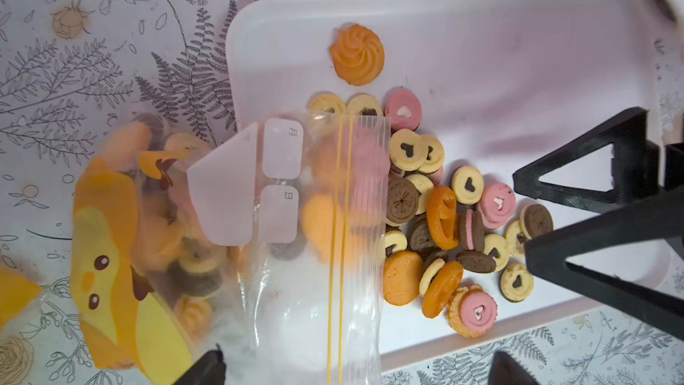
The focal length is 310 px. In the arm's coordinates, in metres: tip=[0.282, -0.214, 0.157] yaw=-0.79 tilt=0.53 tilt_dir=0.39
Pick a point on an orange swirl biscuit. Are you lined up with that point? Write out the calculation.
Orange swirl biscuit: pixel (357, 54)
Where the gripper would land: (319, 261)
Offset right in the picture: about 0.027 m
Offset up in the picture: about 0.145 m
Picture right, in the arm's axes = (cos(yaw), sin(yaw)) = (cos(-0.79), sin(-0.79)) = (0.704, -0.710)
Picture up, in the arm's axes = (-sin(yaw), cos(yaw)) = (0.710, 0.704)
Move = offset right * picture right + offset up * picture up = 0.027 * (0.704, -0.710) + 0.145 * (0.710, 0.704) = (0.122, 0.083) m
New position = tip + move = (0.282, -0.214) + (0.122, 0.083) = (0.404, -0.131) m
Length of the move = sqrt(0.122^2 + 0.083^2) = 0.148 m
Lined up (within 0.02 m)? 0.148 >= 0.02, so no
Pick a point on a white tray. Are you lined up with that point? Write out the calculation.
White tray: pixel (526, 59)
Where the gripper would land: (319, 261)
Offset right in the picture: about 0.181 m
Offset up in the picture: about 0.159 m
Picture right, in the arm's axes = (cos(yaw), sin(yaw)) = (cos(-0.79), sin(-0.79)) = (0.704, -0.710)
Picture up, in the arm's axes = (-sin(yaw), cos(yaw)) = (0.710, 0.704)
Move = offset right * picture right + offset up * picture up = 0.181 * (0.704, -0.710) + 0.159 * (0.710, 0.704) = (0.240, -0.017) m
New position = tip + move = (0.282, -0.214) + (0.240, -0.017) = (0.522, -0.231) m
Length of the move = sqrt(0.240^2 + (-0.017)^2) = 0.241 m
Lined up (within 0.02 m)? 0.241 >= 0.02, so no
